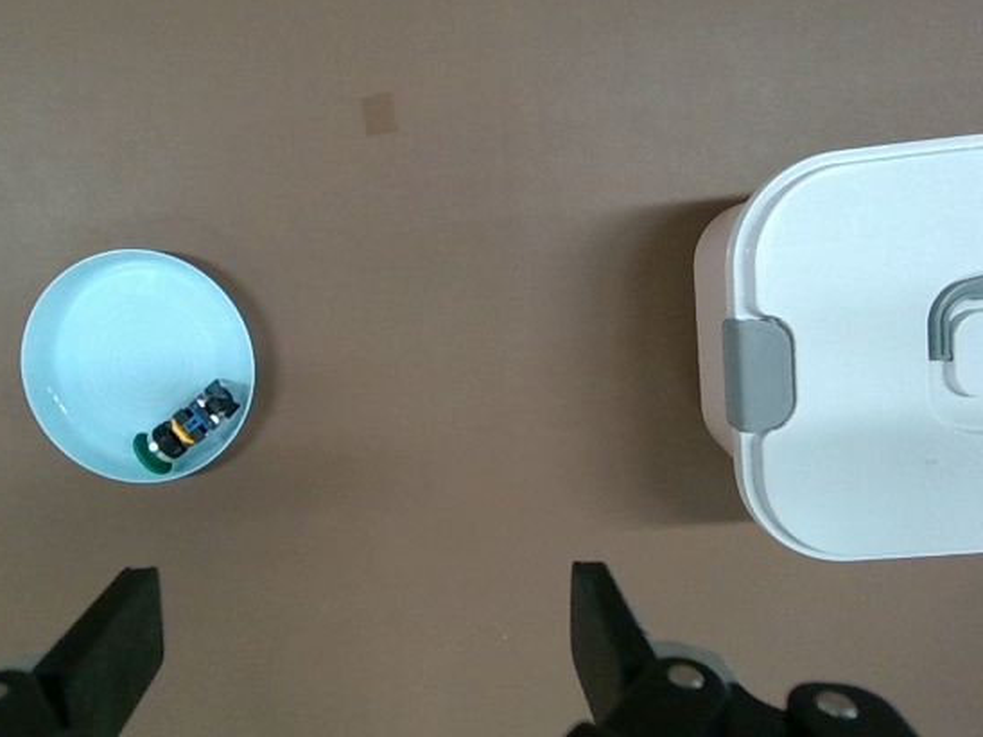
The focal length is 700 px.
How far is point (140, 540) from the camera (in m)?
0.573
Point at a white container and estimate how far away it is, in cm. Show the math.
Position in the image: (842, 280)
Edge pixels: (838, 153), (838, 558)
Span in pixels = 558 - 153 = 405 px
Actual span ~ 23.0 cm
Depth = focal length * actual span / span in pixels = 700 * 23.0 / 405 = 39.8 cm
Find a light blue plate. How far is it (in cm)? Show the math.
Position in the image: (131, 332)
Edge pixels: (22, 365), (253, 365)
Span in pixels = 253 - 22 = 231 px
Actual span ~ 18.5 cm
Depth = focal length * actual span / span in pixels = 700 * 18.5 / 231 = 56.1 cm
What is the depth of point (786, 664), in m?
0.565
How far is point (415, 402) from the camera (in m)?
0.553
